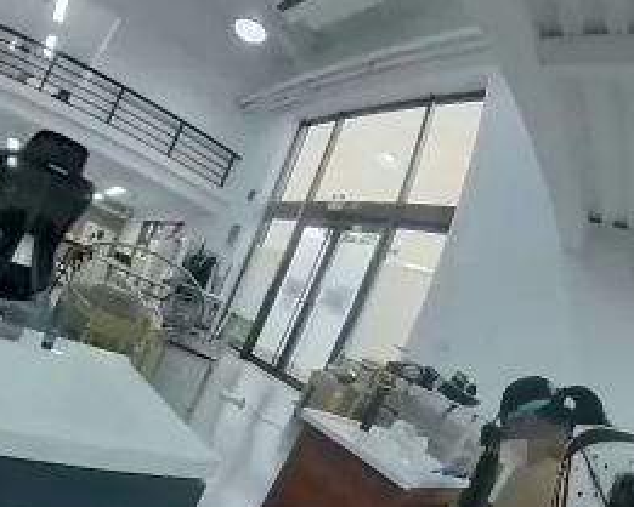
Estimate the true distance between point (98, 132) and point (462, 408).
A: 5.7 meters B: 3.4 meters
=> A
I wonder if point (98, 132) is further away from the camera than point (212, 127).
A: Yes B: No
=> B
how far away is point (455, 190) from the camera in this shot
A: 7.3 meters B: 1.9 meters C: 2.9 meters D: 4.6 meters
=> D
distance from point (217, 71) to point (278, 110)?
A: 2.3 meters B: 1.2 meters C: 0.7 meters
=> B
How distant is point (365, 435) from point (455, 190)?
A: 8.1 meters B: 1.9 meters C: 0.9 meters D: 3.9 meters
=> D
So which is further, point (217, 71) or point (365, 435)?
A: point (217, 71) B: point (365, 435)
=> A
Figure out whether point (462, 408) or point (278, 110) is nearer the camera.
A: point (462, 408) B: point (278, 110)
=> A
